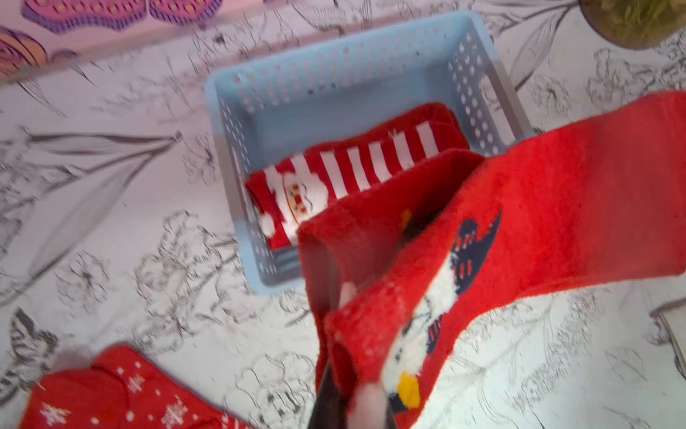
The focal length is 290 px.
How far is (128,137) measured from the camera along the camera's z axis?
0.357m

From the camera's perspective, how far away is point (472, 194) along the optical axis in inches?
4.16

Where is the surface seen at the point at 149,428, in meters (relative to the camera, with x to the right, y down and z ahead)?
(-0.187, 0.194, 0.295)

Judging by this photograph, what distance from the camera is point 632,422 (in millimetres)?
307

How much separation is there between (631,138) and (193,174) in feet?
1.256

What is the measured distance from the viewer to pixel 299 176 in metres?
0.304

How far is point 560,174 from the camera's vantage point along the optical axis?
0.136 metres

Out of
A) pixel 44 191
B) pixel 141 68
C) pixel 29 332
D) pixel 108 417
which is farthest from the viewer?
pixel 141 68

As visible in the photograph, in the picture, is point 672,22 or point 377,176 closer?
point 377,176

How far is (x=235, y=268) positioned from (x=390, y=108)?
0.259m

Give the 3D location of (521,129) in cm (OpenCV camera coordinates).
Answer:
(17.6, -7.9, 27.9)

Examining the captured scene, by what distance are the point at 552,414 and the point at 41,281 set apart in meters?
0.559

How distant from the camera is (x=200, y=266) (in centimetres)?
33.0

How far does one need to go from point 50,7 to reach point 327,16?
0.320 meters

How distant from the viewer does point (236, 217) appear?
25.6 centimetres

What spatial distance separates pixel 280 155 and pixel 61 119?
0.266 m

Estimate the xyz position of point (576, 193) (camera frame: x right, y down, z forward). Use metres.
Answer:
(0.116, -0.010, 0.140)

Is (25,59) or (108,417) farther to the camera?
(25,59)

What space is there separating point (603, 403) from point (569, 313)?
89 mm

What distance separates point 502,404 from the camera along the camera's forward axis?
1.006 feet

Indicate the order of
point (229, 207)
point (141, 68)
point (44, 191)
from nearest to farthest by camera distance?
point (229, 207) < point (44, 191) < point (141, 68)

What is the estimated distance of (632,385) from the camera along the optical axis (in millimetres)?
314

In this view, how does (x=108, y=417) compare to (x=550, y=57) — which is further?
(x=550, y=57)
